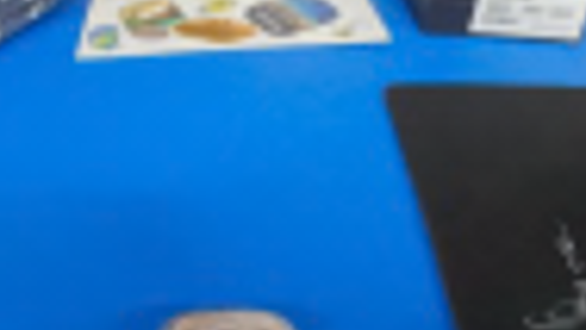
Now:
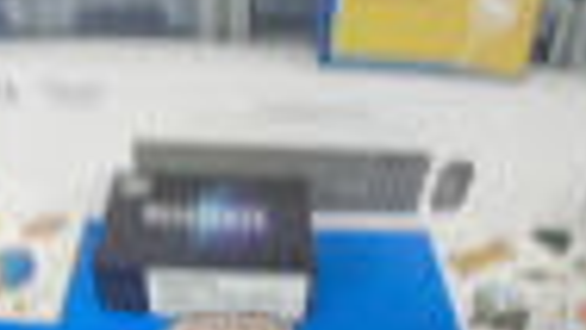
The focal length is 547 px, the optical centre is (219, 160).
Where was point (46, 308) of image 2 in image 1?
[372, 31]
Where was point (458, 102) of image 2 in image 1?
out of view
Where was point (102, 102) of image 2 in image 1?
out of view
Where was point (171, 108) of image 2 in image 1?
out of view
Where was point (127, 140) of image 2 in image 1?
out of view
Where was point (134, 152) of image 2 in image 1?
out of view
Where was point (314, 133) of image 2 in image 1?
out of view
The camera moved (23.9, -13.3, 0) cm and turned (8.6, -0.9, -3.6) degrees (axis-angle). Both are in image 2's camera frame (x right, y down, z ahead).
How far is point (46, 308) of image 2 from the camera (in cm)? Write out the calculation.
Same point in image 1: (372, 31)
Lens distortion: too large to triangulate
Depth ≈ 37.3 cm
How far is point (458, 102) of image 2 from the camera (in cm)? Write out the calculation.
Same point in image 1: out of view, so can't triangulate
Depth ≈ 36.1 cm
